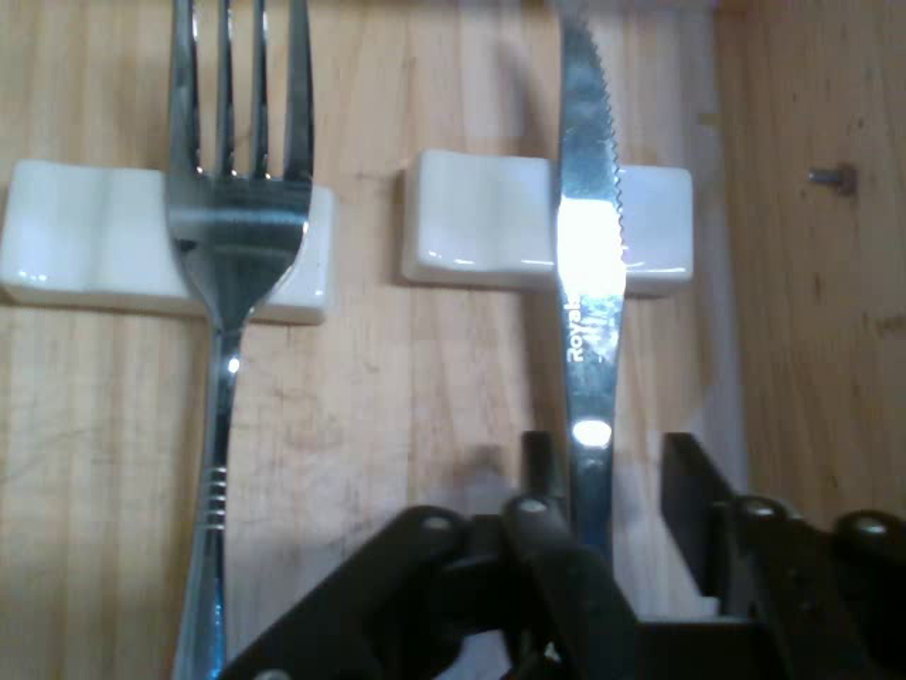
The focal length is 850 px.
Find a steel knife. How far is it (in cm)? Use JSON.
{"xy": [588, 255], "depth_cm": 21.5}
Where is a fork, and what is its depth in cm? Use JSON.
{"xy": [234, 214], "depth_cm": 19.7}
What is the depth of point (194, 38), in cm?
20.0
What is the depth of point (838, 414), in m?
0.204
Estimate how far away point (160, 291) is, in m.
0.199
